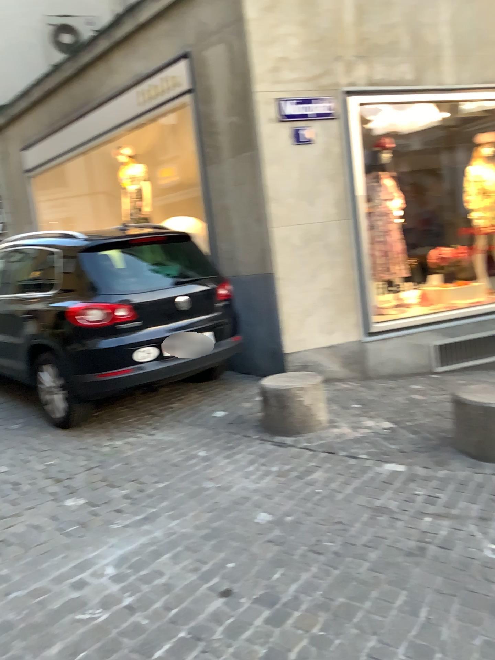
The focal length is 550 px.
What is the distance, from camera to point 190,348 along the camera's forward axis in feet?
15.4

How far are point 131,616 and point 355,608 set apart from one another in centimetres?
89

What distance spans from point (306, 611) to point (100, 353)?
2.75m

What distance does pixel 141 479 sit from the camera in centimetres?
349

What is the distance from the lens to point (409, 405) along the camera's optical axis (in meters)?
4.67

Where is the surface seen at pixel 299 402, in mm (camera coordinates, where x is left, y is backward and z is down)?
(-394, -4102, 594)

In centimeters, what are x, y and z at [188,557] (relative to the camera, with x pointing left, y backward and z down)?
(28, -261, 111)

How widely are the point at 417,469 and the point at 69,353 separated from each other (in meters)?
2.77

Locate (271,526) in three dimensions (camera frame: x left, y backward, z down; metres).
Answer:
(-0.13, -2.86, 1.06)

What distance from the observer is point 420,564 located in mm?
2459

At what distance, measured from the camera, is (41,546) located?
2752 millimetres

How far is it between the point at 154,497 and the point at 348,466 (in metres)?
1.24

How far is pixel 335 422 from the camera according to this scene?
436 cm

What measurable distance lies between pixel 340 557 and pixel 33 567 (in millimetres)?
1435

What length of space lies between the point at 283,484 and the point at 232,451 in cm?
66

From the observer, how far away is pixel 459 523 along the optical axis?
2.80 m

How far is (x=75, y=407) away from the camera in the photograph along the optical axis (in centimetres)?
464

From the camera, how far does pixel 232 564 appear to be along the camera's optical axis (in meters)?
2.53
